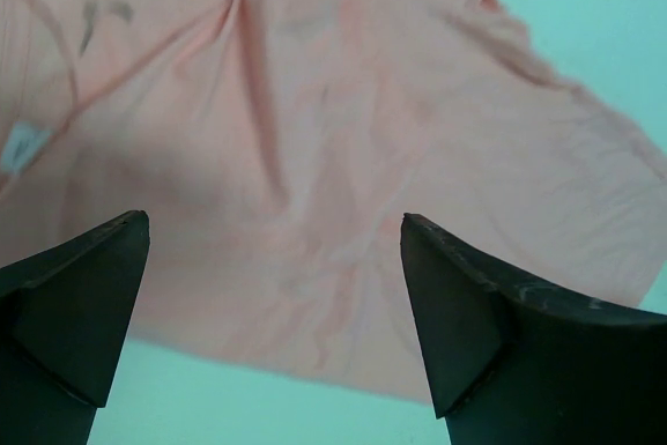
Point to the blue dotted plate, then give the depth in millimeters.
Not in this picture
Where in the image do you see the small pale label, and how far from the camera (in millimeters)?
(20, 146), 234 mm
